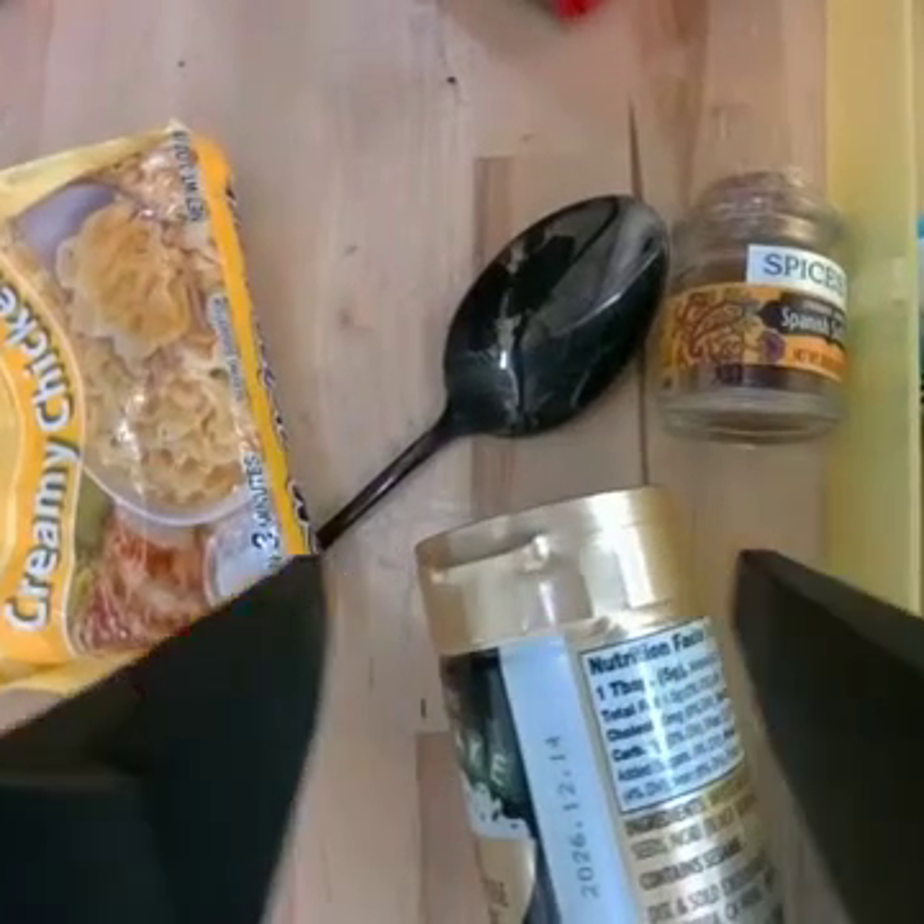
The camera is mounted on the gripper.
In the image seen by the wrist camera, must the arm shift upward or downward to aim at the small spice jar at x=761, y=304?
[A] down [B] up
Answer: [B] up
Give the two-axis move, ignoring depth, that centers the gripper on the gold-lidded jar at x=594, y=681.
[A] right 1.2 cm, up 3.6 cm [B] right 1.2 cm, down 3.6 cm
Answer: [B] right 1.2 cm, down 3.6 cm
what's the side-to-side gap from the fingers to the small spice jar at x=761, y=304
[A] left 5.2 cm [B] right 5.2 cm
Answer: [B] right 5.2 cm
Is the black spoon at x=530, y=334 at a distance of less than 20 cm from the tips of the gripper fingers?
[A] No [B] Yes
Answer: [B] Yes
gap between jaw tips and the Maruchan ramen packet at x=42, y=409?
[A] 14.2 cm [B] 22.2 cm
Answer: [A] 14.2 cm
